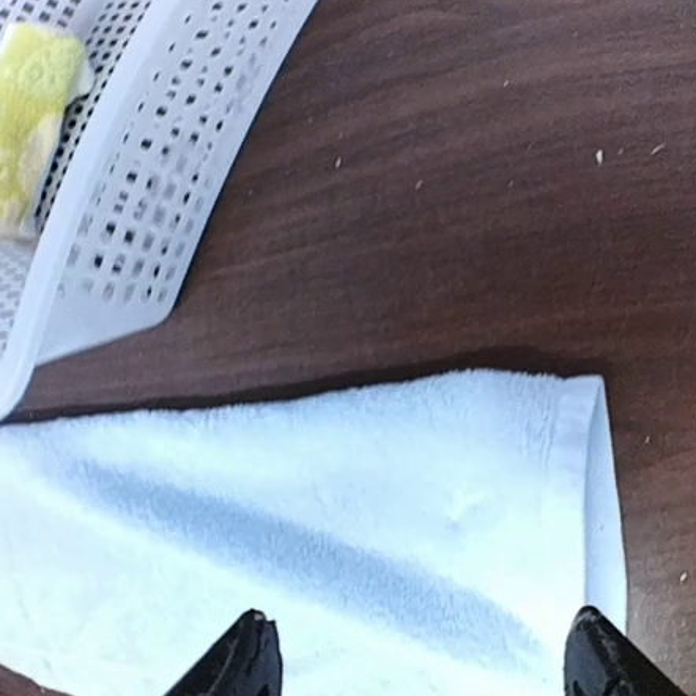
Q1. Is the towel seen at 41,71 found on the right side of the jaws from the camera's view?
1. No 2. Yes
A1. 1

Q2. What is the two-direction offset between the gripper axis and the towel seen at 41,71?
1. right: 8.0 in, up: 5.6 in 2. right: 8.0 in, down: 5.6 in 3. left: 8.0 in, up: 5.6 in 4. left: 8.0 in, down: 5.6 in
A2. 3

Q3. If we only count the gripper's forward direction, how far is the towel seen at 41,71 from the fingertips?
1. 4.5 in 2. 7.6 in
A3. 2

